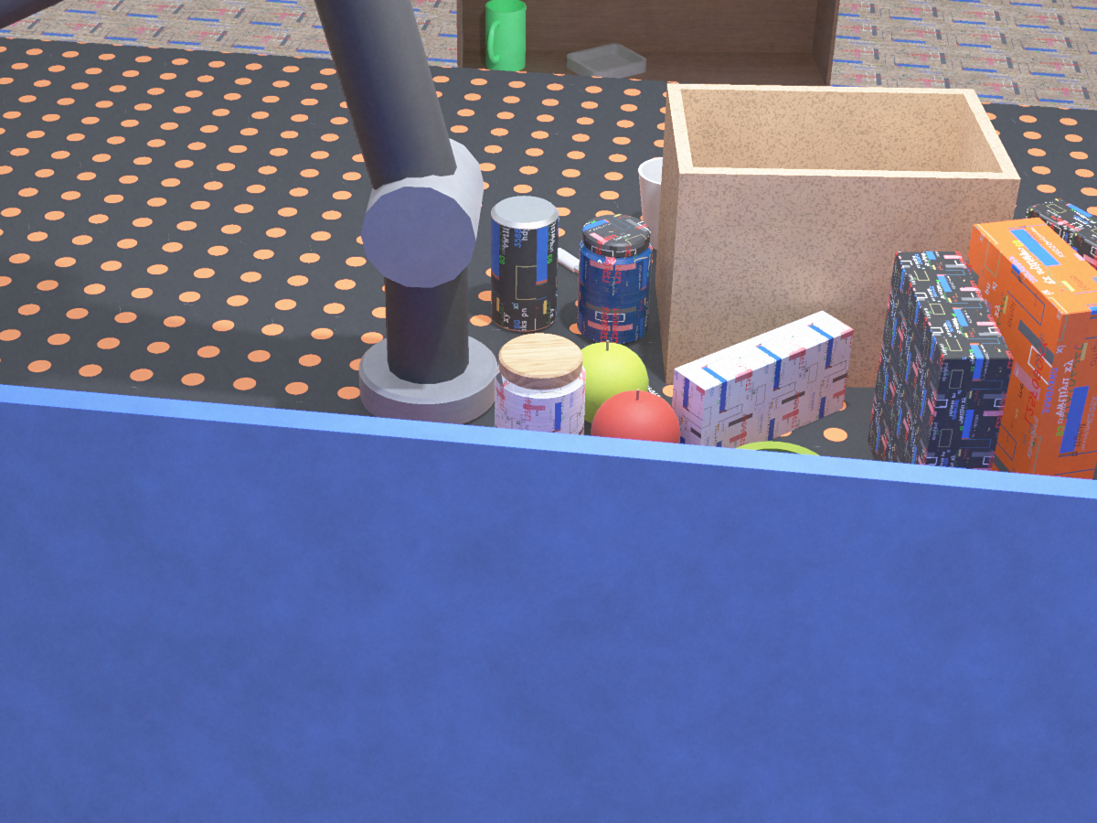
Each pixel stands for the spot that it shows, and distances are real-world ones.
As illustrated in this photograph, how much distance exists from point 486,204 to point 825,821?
35.88 inches

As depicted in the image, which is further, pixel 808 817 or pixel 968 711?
pixel 808 817

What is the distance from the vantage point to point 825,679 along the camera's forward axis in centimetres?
115.4

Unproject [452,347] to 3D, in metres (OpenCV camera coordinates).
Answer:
(-0.086, -0.058, 1.526)

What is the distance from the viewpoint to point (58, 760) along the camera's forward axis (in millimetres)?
1296

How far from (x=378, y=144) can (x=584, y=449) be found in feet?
1.46

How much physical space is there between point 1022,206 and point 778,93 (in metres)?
0.44

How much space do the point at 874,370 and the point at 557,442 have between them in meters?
0.60

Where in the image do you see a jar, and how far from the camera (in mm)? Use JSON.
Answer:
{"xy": [614, 279], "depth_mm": 1617}

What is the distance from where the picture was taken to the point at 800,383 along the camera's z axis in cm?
152.0

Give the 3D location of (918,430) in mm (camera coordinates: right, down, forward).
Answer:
(297, 15, 1360)

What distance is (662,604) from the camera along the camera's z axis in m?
1.14

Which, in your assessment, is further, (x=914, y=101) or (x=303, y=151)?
(x=303, y=151)

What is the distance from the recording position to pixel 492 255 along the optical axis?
165.6cm

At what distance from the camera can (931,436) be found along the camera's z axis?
4.352 feet

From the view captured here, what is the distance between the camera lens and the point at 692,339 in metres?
1.58

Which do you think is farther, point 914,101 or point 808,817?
point 914,101

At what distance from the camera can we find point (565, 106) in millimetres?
2149
